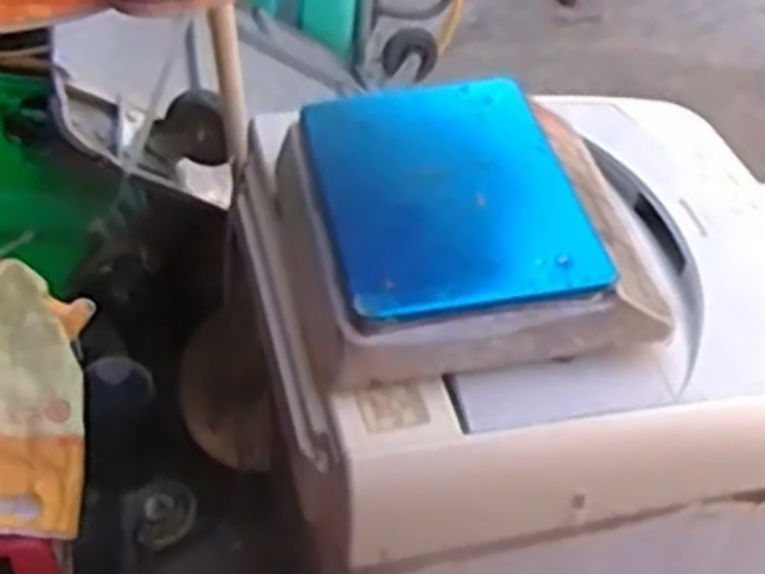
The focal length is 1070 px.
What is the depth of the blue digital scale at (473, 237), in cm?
99.8
